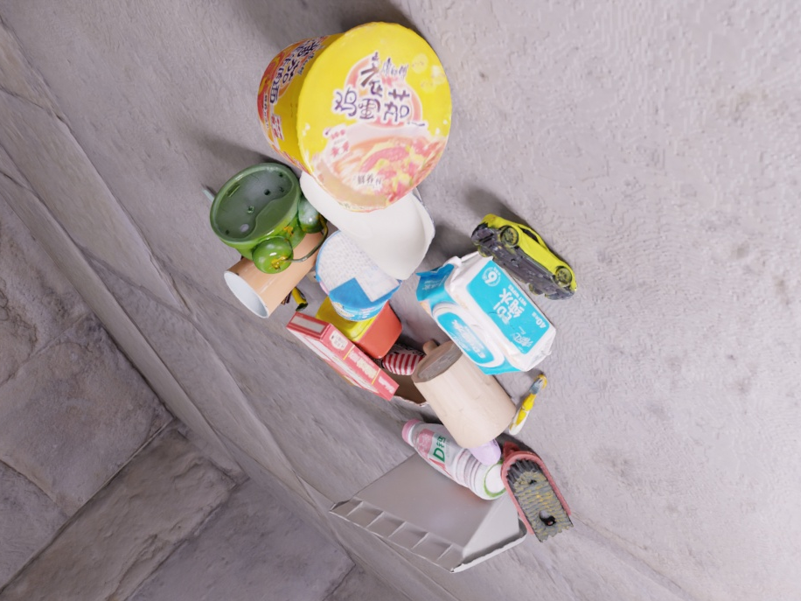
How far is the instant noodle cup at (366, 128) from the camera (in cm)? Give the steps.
Edge pixels: (258, 113), (452, 113)
True span across the line of sight: about 15.7 cm
Apparent span = 452 - 258 = 194 px
Focal length: about 800 px
Depth = focal length * true span / apparent span = 800 * 15.7 / 194 = 64.7 cm
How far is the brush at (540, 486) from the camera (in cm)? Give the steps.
Edge pixels: (507, 441), (556, 535)
True span across the line of sight: about 14.0 cm
Apparent span = sqrt((556 - 507)^2 + (535 - 441)^2) = 106 px
Depth = focal length * true span / apparent span = 800 * 14.0 / 106 = 105.7 cm
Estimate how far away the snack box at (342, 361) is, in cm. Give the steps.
Edge pixels: (294, 314), (391, 399)
True span across the line of sight: about 16.2 cm
Apparent span = sqrt((391 - 294)^2 + (399 - 314)^2) = 129 px
Depth = focal length * true span / apparent span = 800 * 16.2 / 129 = 100.5 cm
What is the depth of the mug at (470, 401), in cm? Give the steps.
Edge pixels: (431, 349), (497, 436)
True span across the line of sight: about 13.3 cm
Apparent span = sqrt((497 - 431)^2 + (436 - 349)^2) = 109 px
Depth = focal length * true span / apparent span = 800 * 13.3 / 109 = 97.6 cm
